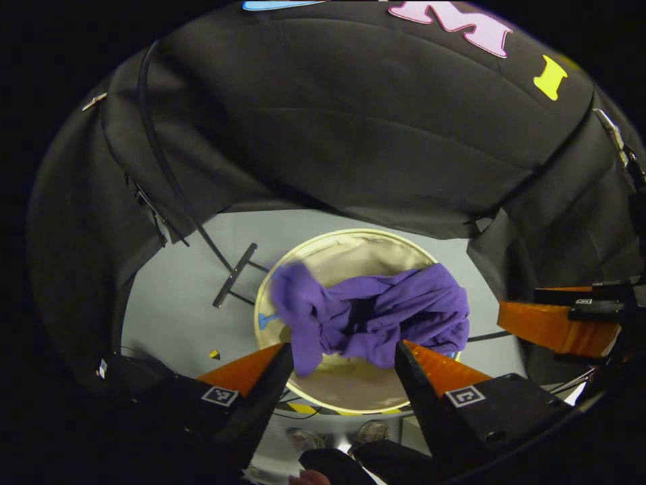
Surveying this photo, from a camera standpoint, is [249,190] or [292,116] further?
[249,190]

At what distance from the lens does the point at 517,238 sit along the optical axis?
791 millimetres

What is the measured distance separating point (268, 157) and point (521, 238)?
1244 mm

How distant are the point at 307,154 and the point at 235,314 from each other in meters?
0.685

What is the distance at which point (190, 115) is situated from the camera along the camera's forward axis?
0.460 metres

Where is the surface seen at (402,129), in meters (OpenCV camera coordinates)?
(0.218, -0.368, 0.505)

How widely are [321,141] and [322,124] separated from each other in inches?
2.61

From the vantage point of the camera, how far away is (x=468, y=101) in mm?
355

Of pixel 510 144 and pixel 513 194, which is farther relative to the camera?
pixel 513 194

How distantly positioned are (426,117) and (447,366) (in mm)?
627

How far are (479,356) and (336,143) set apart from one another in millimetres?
1310

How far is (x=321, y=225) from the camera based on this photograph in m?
0.948

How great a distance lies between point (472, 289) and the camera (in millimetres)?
952

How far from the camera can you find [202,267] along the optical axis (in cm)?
80.8

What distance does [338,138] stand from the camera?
22.31 inches

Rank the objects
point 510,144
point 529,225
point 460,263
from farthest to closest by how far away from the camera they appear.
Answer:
1. point 460,263
2. point 529,225
3. point 510,144

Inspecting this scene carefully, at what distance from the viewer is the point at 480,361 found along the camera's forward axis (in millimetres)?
750

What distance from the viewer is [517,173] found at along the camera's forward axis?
55.5 centimetres

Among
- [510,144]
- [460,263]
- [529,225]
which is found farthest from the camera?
[460,263]

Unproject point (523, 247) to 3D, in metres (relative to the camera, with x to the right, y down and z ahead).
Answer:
(1.028, 0.026, 0.753)

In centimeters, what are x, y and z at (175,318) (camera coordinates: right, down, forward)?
(-61.3, 34.3, 67.9)

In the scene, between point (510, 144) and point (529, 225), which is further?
point (529, 225)

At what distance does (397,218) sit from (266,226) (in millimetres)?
592
